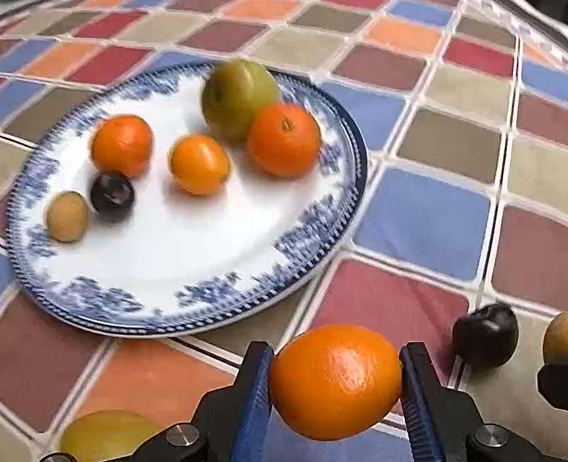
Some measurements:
So how far away from us is pixel (252, 189) in this picture? Tell me briefly.
Approximately 242 mm.
Pixel (192, 225): how much farther than pixel (37, 444)? Answer in a sentence.
Pixel (192, 225) is farther by 71 mm.
Guess how far pixel (186, 430) is from the lens. Tell me briefly.
Looks like 82 mm.
Can you tell me whether pixel (318, 35) or pixel (309, 307) is closer to the camera? Answer in a sentence.
Pixel (309, 307) is nearer the lens.
Depth of pixel (88, 358) from the viewer? Answer in a sentence.
Pixel (88, 358) sits about 183 mm away.
